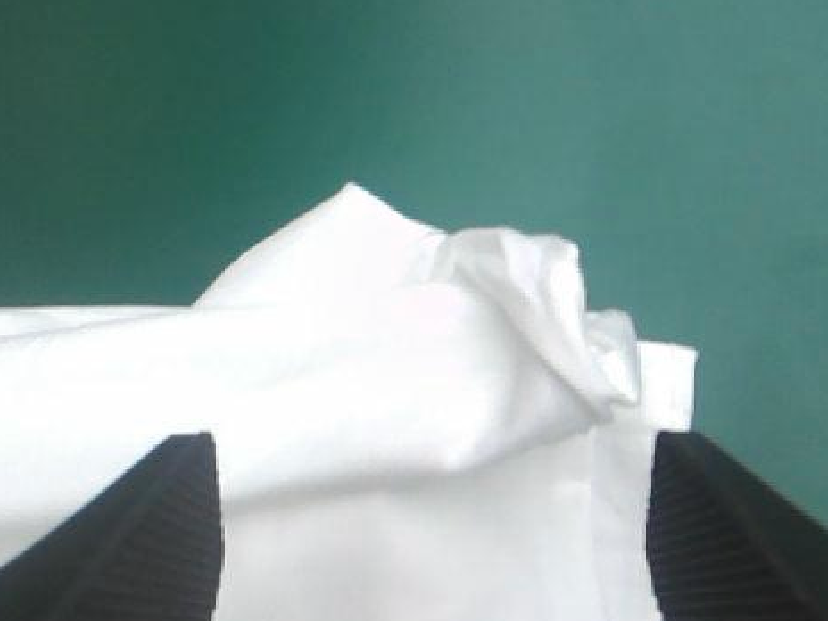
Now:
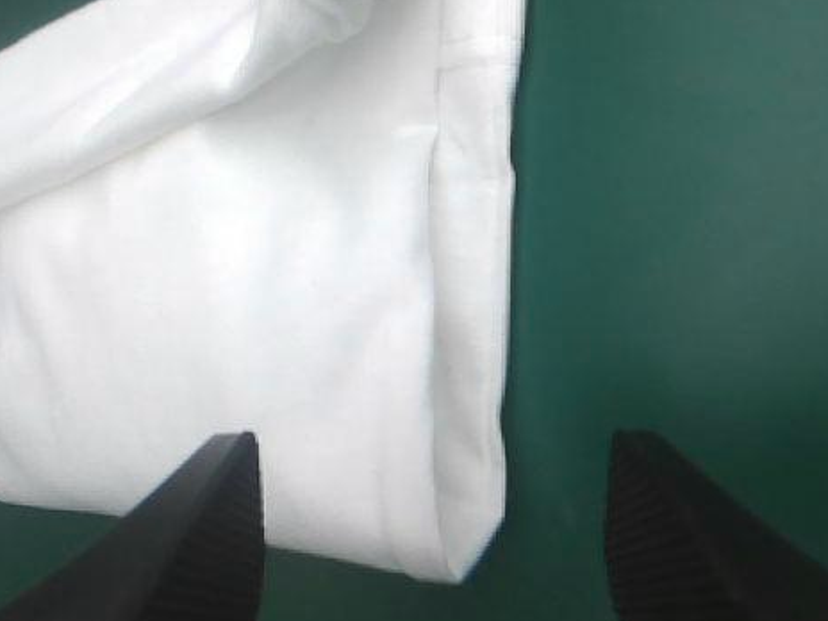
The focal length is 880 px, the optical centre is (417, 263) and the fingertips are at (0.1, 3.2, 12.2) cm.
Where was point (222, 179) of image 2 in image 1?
[407, 552]
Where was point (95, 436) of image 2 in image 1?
out of view
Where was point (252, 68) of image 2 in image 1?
[493, 454]
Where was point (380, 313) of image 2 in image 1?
out of view
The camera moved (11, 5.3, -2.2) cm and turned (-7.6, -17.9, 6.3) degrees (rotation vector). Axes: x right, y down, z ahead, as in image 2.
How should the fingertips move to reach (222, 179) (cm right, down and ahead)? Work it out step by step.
In image 1: (407, 552)
Lens distortion: small
Without the rotation = (407, 552) rotated by (7.6, 17.9, -6.3) degrees = (712, 422)
Parallax in x = 712 - 222 = 490 px
Pixels from centre = 712 - 417 = 295 px
Depth = (focal length * move right - pixels from centre * move ahead) / parallax = (880 * 11 - 295 * (-2.2)) / 490 = (9680 - (-649)) / 490 = 10329 / 490 = 21.1 cm
Right of the camera = (x - centre x) * depth / focal length = (222 - 417) * 21.1 / 880 = -4.7 cm
Down from the camera = (y - centre y) * depth / focal length = (179 - 263) * 21.1 / 880 = -2.0 cm
Offset = (right, down, depth) - fingertips = (-4.7, -2.0, 21.1) - (0.1, 3.2, 12.2) = (-4.8, -5.2, 8.9) cm
If I closed now, would that point be between the fingertips? no
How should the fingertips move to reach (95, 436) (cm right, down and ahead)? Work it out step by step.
In image 1: out of view, so can't triangulate
Depth by eye: about 23.2 cm
Right of the camera = (x - centre x) * depth / focal length = (95 - 417) * 23.2 / 880 = -8.5 cm
Down from the camera = (y - centre y) * depth / focal length = (436 - 263) * 23.2 / 880 = 4.6 cm
Offset = (right, down, depth) - fingertips = (-8.5, 4.6, 23.2) - (0.1, 3.2, 12.2) = (-8.6, 1.4, 11.0) cm
If I closed now, would that point be between the fingertips? no
